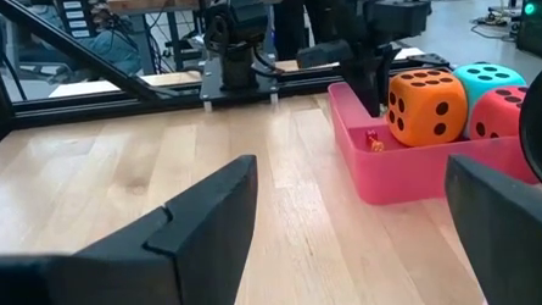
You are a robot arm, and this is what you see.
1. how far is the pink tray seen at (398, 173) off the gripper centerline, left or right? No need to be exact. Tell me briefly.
From here, 7 cm to the right.
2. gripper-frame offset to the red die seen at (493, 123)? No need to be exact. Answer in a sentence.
It's 18 cm to the right, 12 cm down and 30 cm forward in the gripper's frame.
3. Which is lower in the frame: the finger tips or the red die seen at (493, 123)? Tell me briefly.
In the frame, the finger tips appear lower than the red die seen at (493, 123).
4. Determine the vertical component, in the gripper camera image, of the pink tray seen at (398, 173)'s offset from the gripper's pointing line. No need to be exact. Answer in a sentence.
That's 15 cm down, gripper frame.
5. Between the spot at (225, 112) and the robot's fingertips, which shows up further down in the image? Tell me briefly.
In the image, the robot's fingertips appear further down.
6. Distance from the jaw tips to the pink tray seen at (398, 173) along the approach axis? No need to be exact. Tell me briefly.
Something like 24 cm.
